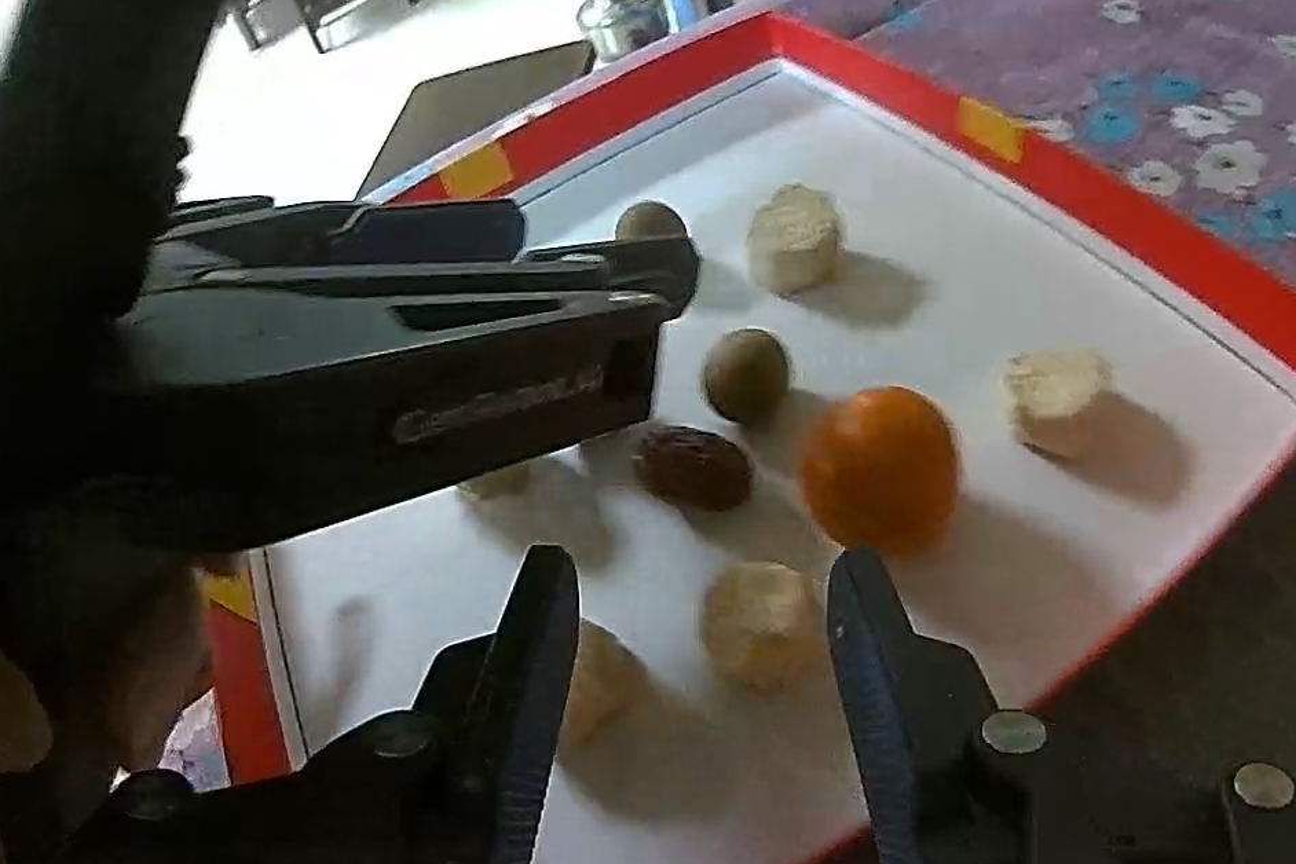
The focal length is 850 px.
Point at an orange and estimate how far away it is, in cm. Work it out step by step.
Pixel: (882, 467)
Endpoints: (795, 472), (960, 472)
Size in pixels = 960 − 795 = 165 px
Actual size ≈ 3.4 cm
Depth = focal length × actual size / size in pixels = 850 × 3.4 / 165 = 17.5 cm
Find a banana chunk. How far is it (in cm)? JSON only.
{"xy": [758, 623], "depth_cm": 16.3}
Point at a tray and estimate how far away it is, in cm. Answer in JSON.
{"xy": [1161, 235], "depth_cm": 20.2}
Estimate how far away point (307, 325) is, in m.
0.093
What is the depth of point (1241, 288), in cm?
18.2
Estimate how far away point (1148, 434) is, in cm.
18.5
